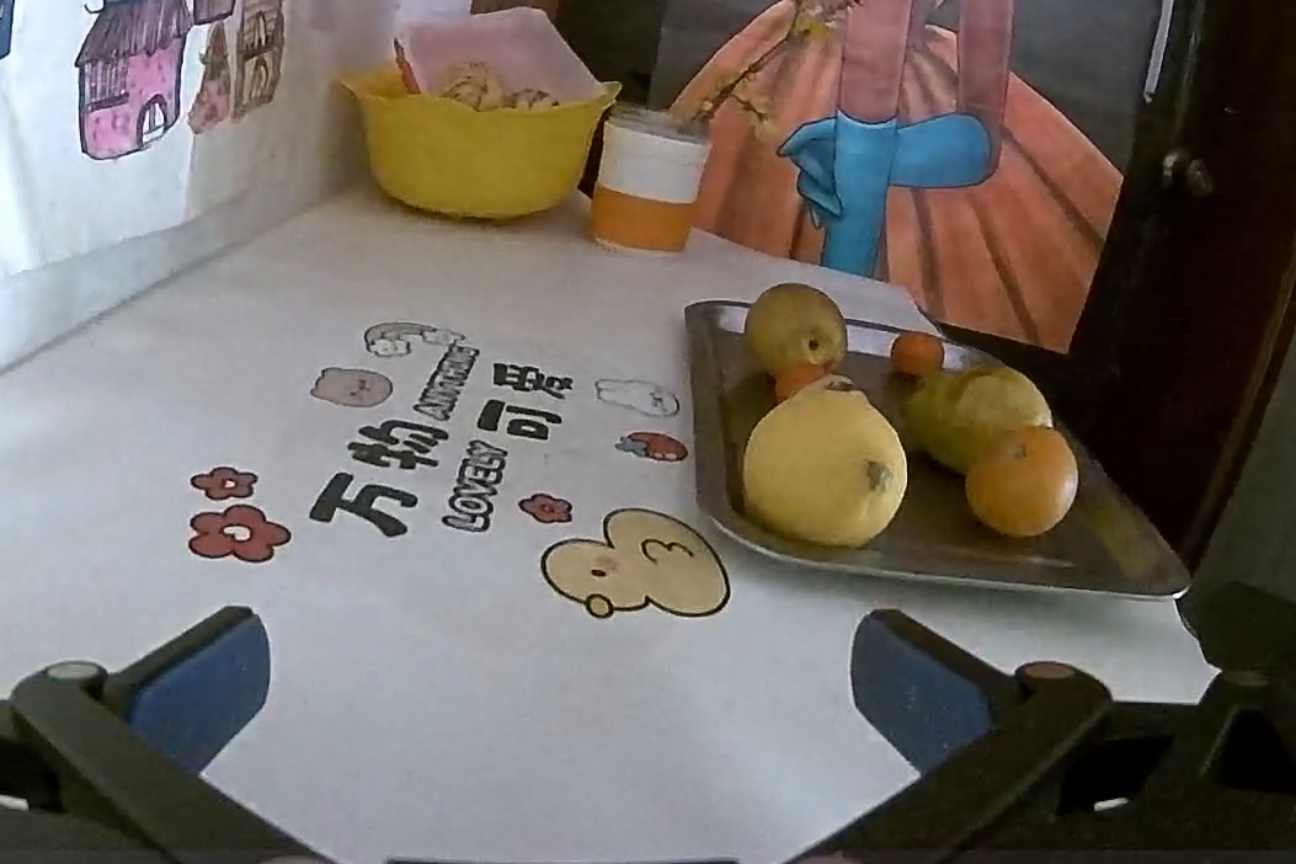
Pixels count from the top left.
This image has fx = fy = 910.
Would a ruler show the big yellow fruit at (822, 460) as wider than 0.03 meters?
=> yes
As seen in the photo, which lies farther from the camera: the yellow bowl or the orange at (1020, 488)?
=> yellow bowl
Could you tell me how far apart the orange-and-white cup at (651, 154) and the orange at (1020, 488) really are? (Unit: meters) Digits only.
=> 0.400
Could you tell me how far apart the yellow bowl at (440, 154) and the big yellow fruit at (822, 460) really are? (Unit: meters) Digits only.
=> 0.423
